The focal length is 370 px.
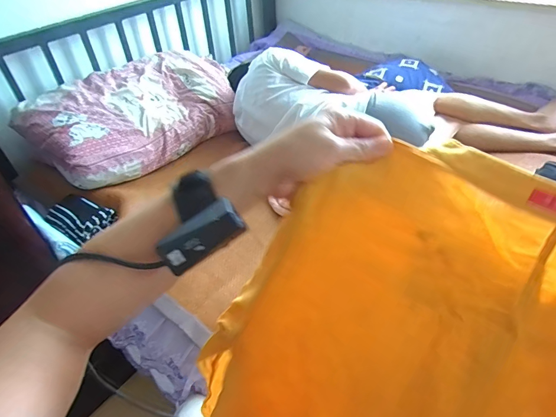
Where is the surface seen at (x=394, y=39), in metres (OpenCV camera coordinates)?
(0.524, -0.759, 1.662)

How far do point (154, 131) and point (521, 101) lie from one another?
52.07 inches

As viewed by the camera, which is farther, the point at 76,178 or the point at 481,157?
the point at 76,178

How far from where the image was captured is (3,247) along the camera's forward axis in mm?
1112

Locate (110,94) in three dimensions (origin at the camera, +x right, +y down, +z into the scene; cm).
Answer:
(-54.6, -37.0, 117.7)

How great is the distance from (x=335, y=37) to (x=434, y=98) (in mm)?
748

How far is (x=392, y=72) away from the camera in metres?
1.420

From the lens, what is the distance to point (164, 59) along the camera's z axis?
135.7 centimetres

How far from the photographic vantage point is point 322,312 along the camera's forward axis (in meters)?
0.344

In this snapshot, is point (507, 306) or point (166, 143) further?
point (166, 143)

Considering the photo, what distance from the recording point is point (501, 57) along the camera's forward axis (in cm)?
145.5

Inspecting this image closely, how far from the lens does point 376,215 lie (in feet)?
1.072

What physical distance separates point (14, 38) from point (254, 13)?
3.682 ft

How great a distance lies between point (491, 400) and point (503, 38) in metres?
1.561

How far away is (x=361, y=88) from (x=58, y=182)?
3.320 feet

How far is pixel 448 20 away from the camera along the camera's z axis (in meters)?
1.524

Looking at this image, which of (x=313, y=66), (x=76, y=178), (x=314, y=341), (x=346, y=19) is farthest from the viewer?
(x=346, y=19)

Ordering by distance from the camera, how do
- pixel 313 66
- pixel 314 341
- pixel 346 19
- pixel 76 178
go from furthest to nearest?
pixel 346 19 > pixel 313 66 > pixel 76 178 > pixel 314 341

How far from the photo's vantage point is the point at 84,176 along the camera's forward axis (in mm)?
981

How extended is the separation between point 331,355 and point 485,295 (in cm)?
14.2

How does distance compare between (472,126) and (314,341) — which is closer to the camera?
(314,341)

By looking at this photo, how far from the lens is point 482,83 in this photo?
1469 millimetres

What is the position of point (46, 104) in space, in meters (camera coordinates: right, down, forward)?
(-0.694, -0.312, 1.079)
